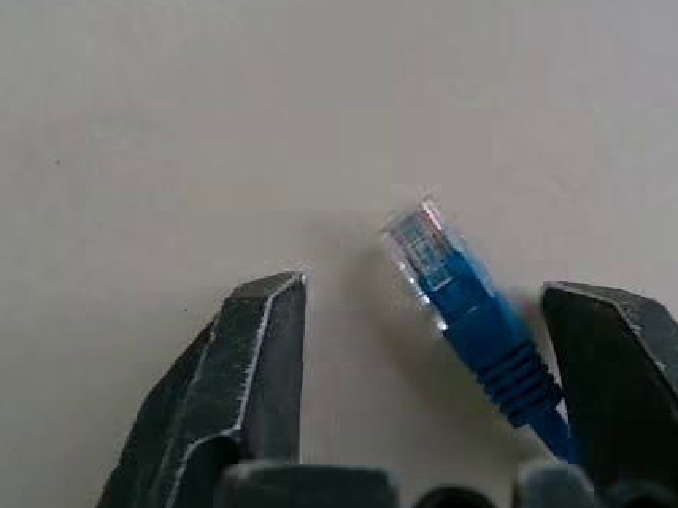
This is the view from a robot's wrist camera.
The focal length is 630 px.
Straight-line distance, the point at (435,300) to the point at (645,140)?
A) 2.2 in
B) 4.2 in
A) 2.2 in
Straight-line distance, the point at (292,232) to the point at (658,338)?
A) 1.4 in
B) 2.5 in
B) 2.5 in
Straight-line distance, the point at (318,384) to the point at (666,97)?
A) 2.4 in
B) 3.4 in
B) 3.4 in
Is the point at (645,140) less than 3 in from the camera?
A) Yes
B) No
B) No
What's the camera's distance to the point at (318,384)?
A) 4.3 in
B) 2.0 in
A) 4.3 in
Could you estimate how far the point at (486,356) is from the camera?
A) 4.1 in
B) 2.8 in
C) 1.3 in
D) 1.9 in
A) 4.1 in
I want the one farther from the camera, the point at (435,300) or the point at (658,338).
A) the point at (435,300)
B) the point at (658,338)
A) the point at (435,300)
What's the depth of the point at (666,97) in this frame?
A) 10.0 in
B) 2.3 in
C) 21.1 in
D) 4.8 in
D) 4.8 in
